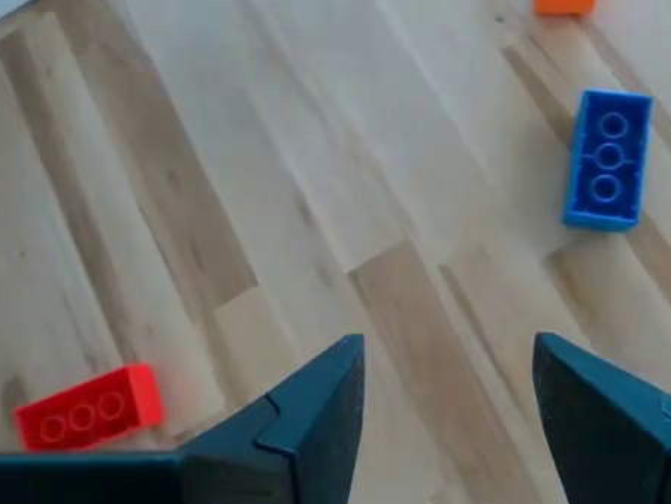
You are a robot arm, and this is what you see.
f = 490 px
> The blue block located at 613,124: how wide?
My estimate is 1.4 inches.
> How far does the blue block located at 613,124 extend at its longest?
Somewhere around 2.6 inches.
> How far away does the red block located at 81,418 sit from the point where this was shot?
Around 9.6 inches.
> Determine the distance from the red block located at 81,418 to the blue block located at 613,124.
I get 11.9 inches.
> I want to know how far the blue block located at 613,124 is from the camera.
Approximately 9.3 inches.
